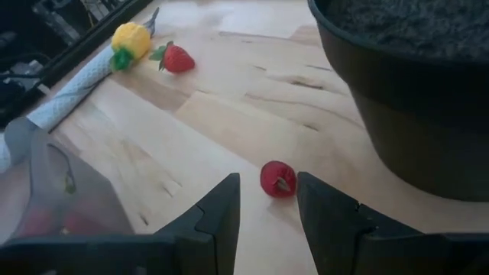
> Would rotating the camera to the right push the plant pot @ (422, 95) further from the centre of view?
No
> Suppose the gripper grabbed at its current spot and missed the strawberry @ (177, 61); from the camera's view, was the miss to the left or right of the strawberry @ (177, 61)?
Right
